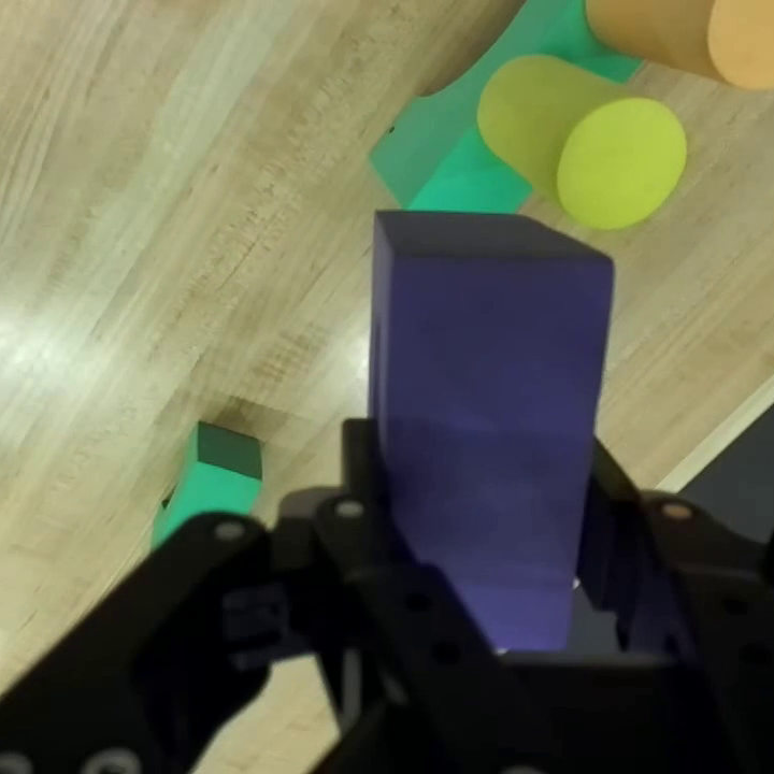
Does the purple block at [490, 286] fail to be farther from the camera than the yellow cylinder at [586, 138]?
yes
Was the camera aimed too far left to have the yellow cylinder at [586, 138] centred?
yes
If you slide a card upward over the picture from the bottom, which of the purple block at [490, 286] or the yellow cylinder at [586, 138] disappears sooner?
the purple block
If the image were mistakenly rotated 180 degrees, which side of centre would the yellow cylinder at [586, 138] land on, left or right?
left
